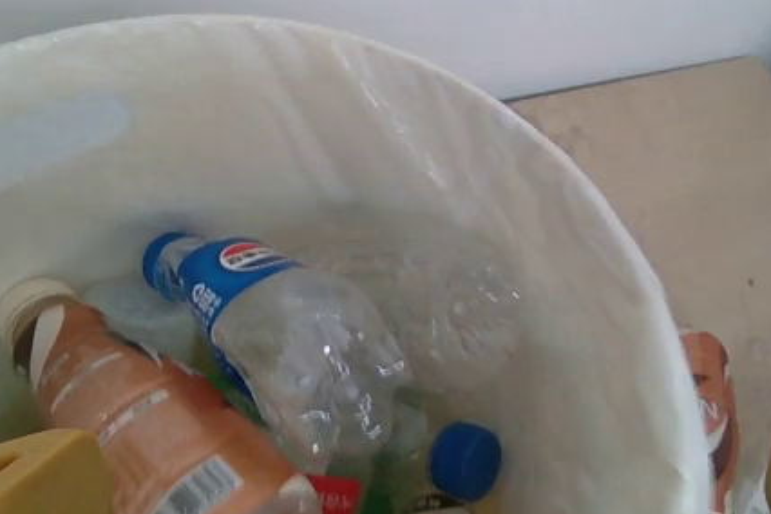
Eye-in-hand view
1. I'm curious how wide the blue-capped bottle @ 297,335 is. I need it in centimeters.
5.1 centimeters
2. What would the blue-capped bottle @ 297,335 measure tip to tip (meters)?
0.098 meters
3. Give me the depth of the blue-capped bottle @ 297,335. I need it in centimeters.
22.8 centimeters
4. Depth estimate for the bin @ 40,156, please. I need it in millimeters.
258 millimeters
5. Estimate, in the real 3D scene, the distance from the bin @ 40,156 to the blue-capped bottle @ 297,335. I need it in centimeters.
12.0 centimeters
